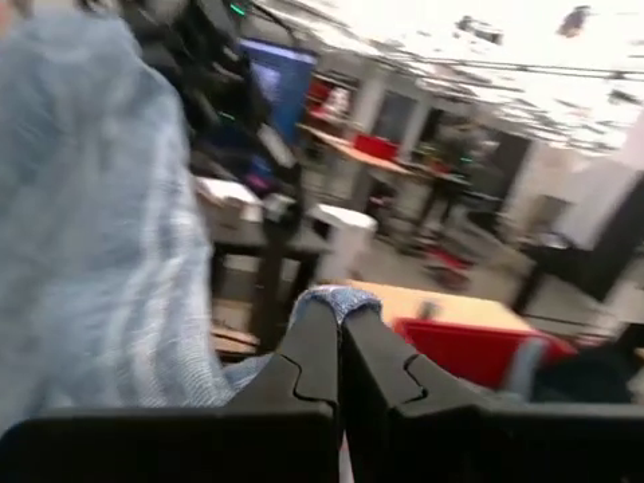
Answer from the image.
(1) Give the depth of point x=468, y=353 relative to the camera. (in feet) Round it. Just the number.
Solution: 3
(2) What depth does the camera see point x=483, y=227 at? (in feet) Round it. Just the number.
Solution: 12
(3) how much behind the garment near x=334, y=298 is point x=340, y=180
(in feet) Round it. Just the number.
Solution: 14
